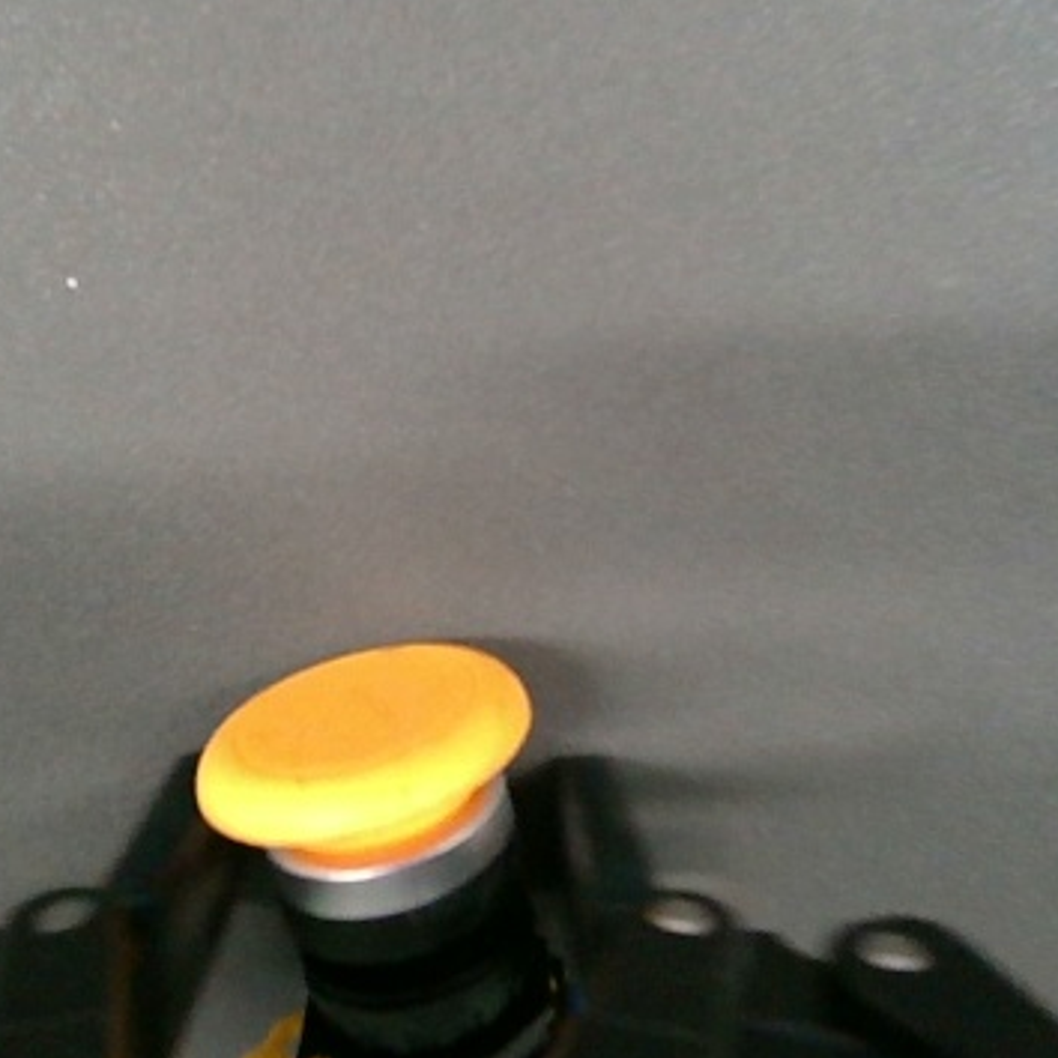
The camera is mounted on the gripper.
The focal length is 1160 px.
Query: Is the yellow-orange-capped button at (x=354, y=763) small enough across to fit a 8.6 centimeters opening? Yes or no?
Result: Yes
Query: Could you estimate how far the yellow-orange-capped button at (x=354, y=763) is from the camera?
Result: 12.8 centimeters
